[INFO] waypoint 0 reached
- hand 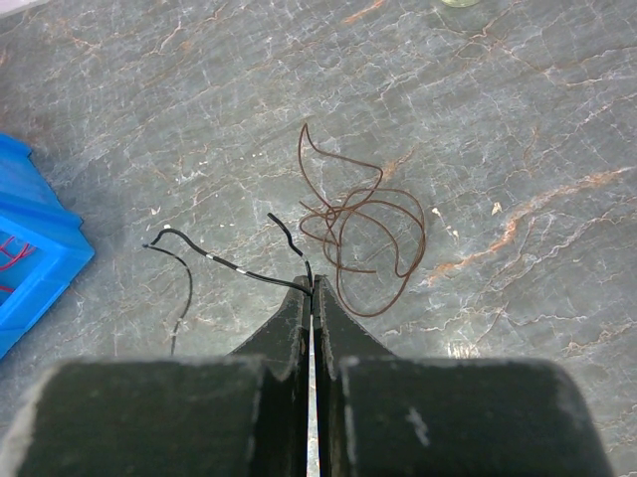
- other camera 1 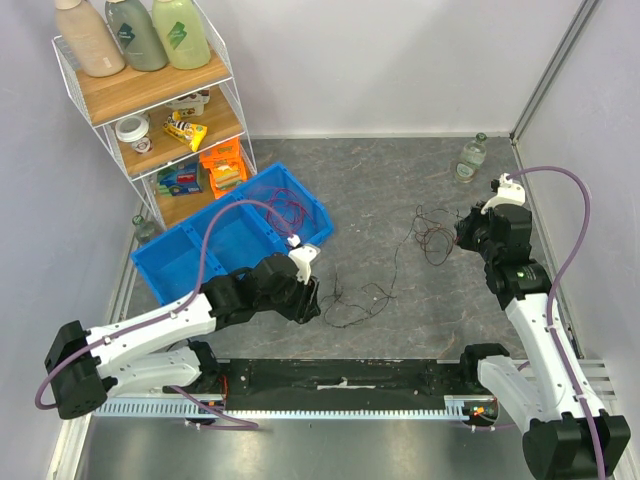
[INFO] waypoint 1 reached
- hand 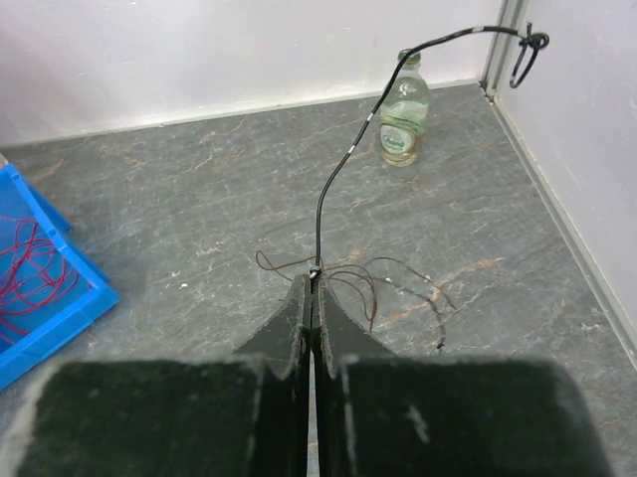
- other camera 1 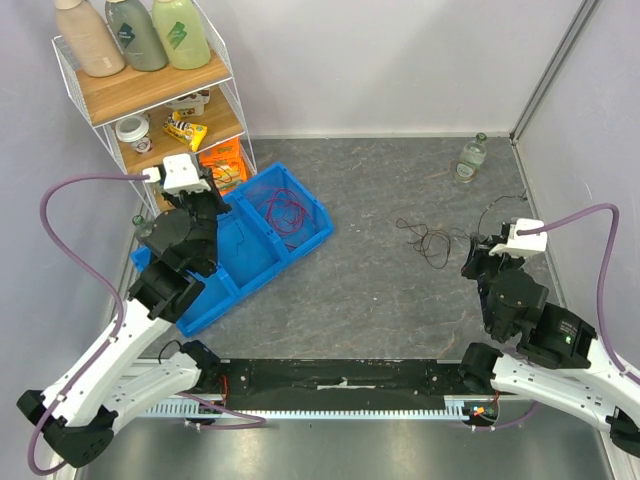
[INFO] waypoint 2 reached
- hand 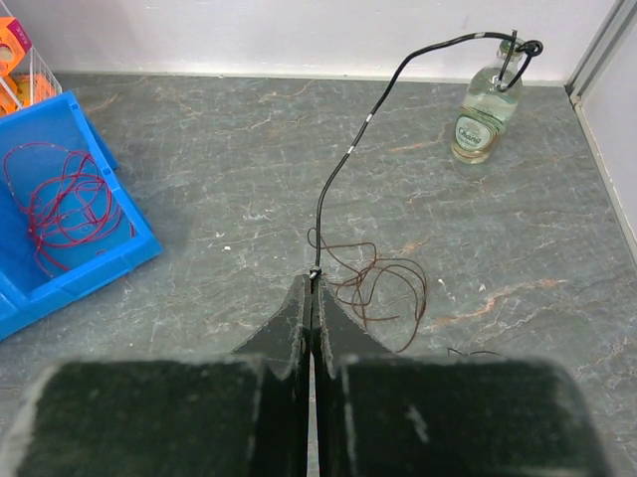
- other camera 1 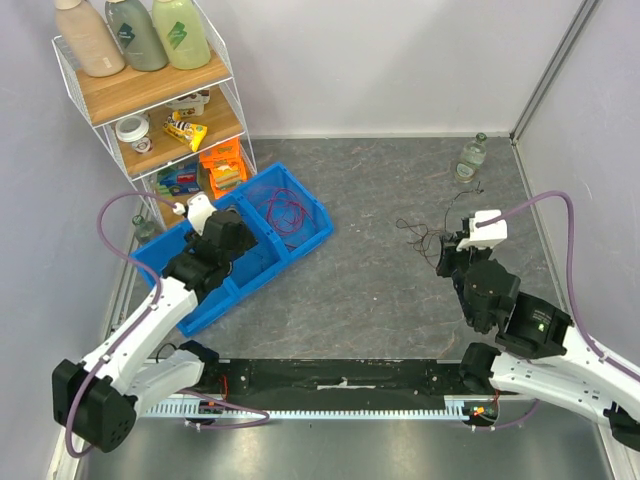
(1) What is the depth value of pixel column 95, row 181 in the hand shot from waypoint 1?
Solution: approx. 65.0 centimeters
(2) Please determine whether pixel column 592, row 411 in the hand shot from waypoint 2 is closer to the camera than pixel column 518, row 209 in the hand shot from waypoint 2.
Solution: yes
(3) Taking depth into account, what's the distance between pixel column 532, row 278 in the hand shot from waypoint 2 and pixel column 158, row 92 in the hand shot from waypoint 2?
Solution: approx. 64.4 centimeters
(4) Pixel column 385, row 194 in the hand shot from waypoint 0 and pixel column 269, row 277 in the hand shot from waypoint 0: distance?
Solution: approx. 13.0 centimeters
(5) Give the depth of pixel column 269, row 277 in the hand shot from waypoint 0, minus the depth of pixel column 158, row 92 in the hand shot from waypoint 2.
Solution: -30.8 centimeters
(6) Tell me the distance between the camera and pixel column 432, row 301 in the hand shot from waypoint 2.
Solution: approx. 44.9 centimeters
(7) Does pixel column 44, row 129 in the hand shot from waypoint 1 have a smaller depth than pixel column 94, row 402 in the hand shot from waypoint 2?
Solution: no
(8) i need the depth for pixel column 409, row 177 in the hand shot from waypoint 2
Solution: approx. 54.8 centimeters
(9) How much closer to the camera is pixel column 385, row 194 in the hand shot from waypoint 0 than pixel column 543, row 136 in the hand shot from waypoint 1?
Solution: 23.3 centimeters
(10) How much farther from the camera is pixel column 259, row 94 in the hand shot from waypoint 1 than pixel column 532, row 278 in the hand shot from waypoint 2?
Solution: 26.1 centimeters
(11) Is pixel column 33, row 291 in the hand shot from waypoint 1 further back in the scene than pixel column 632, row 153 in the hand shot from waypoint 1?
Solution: yes
